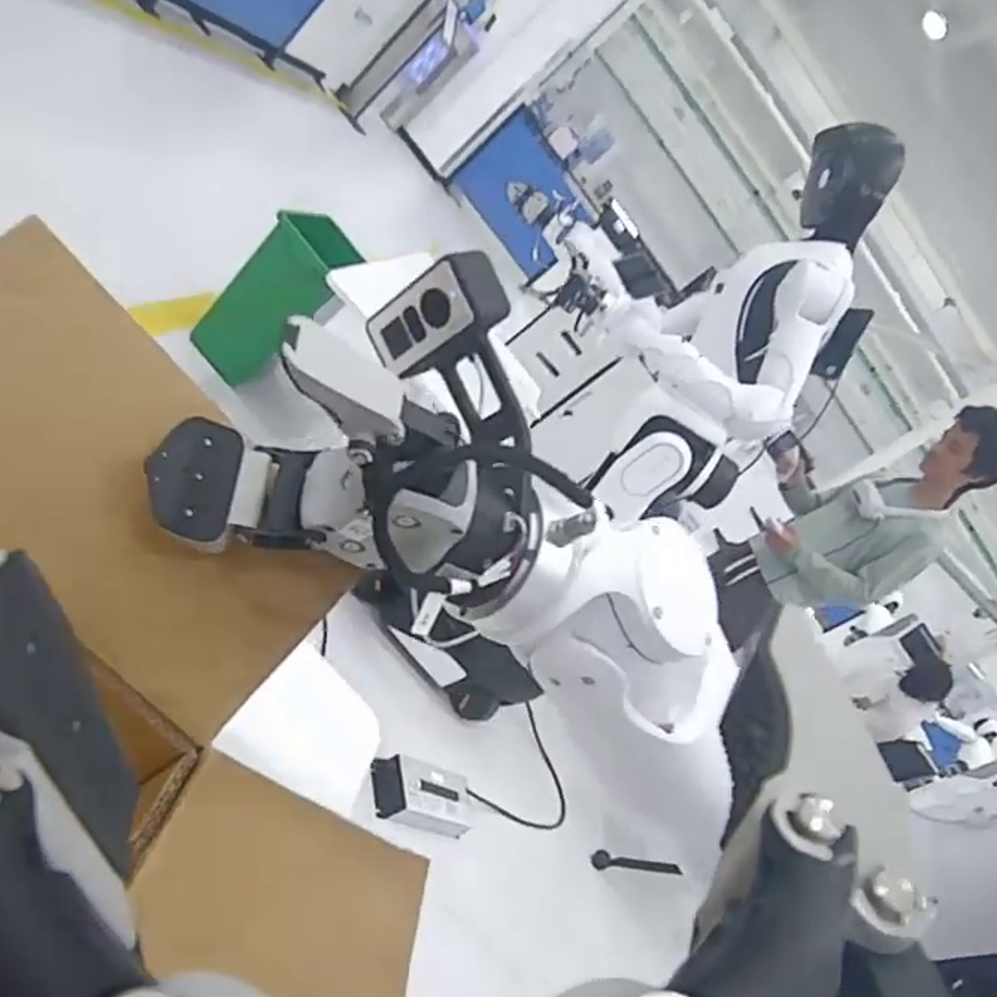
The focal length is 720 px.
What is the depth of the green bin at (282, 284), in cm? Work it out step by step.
True size ≈ 52.8 cm
Edges: (213, 367), (334, 221)
Apparent size = √((334 - 213)² + (367 - 221)²) = 190 px
Distance from the camera = focal length × true size / apparent size = 720 × 52.8 / 190 = 200.1 cm
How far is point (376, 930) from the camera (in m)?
0.31
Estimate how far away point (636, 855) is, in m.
2.32
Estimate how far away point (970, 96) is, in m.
4.23
